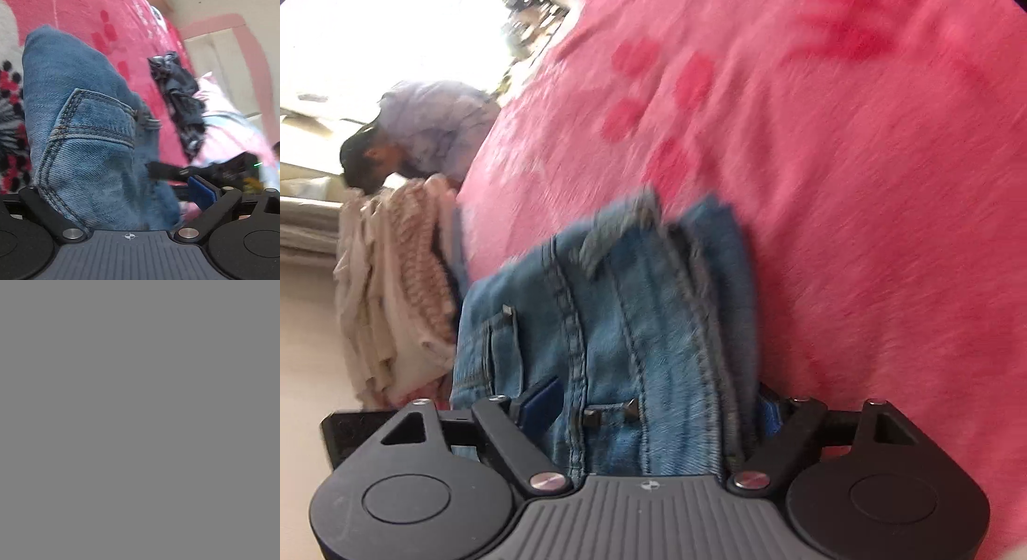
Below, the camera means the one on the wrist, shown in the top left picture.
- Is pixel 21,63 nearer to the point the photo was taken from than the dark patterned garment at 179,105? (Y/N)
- Y
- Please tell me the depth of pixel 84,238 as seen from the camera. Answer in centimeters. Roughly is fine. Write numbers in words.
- six centimetres
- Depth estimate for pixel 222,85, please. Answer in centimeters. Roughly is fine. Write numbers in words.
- one hundred eighteen centimetres
